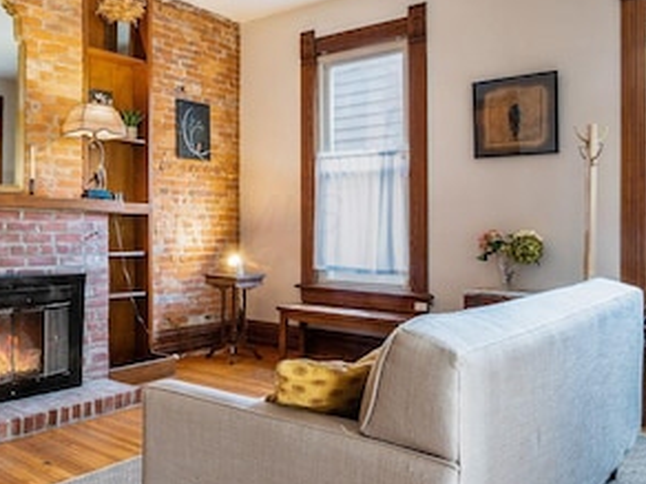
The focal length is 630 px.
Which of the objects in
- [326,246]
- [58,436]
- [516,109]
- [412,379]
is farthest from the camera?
[326,246]

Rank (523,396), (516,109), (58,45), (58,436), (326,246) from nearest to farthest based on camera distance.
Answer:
1. (523,396)
2. (58,436)
3. (58,45)
4. (516,109)
5. (326,246)

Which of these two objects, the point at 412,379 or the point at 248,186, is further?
the point at 248,186

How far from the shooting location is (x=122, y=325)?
4.85 m

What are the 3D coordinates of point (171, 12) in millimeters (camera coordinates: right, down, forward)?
(-1315, -1980, 5179)

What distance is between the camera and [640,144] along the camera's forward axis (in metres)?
4.27

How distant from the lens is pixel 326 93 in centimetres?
554

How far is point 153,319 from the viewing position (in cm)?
501

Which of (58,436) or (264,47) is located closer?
(58,436)

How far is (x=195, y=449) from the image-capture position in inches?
72.3

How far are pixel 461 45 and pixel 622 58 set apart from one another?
3.40 ft

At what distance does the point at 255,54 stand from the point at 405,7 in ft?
4.87

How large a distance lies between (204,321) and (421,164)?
2.31 metres

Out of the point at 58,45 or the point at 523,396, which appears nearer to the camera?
the point at 523,396

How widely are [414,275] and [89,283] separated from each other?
2.46 meters

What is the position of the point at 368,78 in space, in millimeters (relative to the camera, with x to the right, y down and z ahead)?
(329, -1364, 5329)

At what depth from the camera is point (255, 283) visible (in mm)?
5427

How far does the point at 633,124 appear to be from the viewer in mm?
4282

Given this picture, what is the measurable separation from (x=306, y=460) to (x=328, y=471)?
2.6 inches

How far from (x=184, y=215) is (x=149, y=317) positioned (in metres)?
0.98

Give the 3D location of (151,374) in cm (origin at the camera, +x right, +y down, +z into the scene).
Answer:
(-130, 99, 460)

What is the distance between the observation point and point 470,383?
4.91 ft

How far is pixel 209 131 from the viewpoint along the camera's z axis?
557 centimetres
